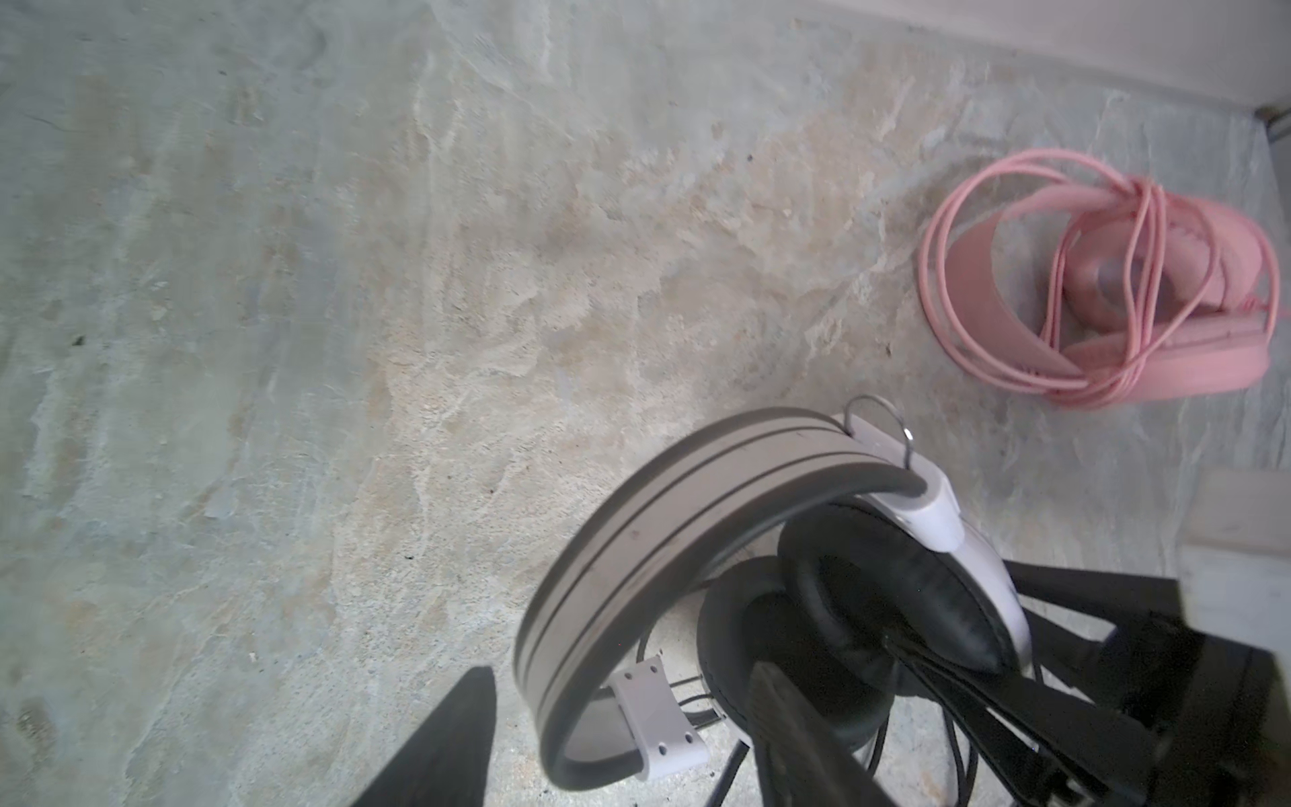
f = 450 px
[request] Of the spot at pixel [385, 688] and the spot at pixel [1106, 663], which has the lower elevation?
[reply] It's the spot at pixel [385, 688].
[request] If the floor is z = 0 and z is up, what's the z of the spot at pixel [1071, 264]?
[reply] It's 25 millimeters up.
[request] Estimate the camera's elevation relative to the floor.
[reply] The camera is at 295 millimeters.
